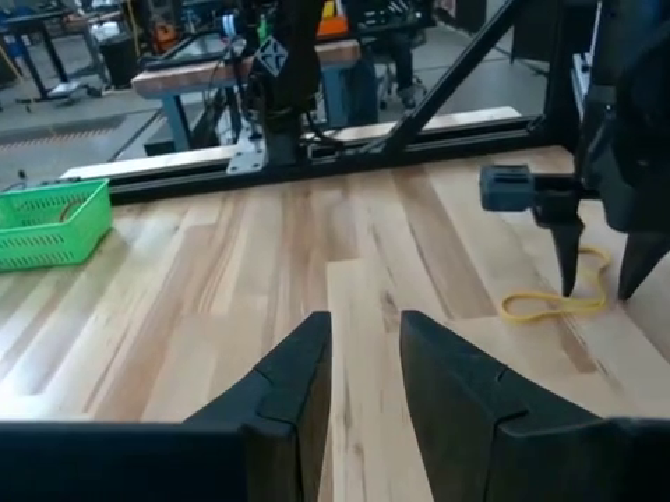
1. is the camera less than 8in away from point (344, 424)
no
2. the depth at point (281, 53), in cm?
~50.9cm
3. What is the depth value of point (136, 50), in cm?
~512.3cm
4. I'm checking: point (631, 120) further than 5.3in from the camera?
yes
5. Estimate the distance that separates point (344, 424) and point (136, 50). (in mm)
~5863mm
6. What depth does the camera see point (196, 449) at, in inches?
~1.3in
